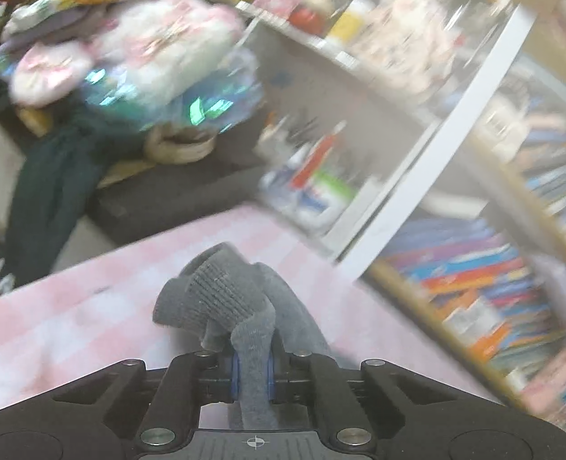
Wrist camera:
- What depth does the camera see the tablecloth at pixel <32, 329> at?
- 14.0 centimetres
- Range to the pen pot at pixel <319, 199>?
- 60.5 centimetres
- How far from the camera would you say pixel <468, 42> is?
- 51.9 centimetres
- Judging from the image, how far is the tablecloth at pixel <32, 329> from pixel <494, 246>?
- 70.1 centimetres
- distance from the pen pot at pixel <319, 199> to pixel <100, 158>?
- 40.3 centimetres
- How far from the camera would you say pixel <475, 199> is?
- 52.7 centimetres
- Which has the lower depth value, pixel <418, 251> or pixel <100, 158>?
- pixel <100, 158>
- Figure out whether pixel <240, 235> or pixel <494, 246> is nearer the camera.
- pixel <240, 235>
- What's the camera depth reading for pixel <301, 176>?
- 57.3 centimetres
